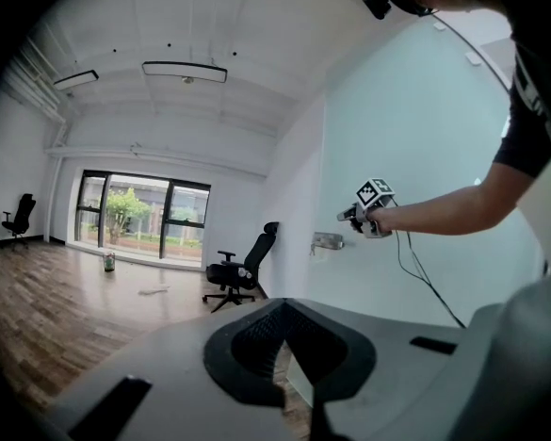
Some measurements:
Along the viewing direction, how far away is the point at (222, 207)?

289 cm

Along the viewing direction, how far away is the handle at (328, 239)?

66 cm

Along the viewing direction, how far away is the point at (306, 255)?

118 cm

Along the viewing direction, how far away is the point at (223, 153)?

271 cm

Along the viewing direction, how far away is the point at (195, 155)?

254 cm

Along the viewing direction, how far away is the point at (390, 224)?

32 cm

